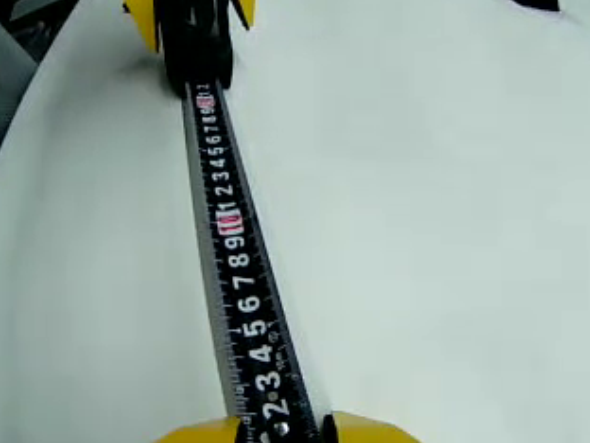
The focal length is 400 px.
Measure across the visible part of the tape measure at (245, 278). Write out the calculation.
Actual size ~ 2.6 cm
Endpoints: (207, 289), (271, 271)
Size in the image = sqrt((271 - 207)**2 + (289 - 271)**2) = 66 px
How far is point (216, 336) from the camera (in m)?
0.150
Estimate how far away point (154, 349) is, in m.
0.149
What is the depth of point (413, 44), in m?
0.296
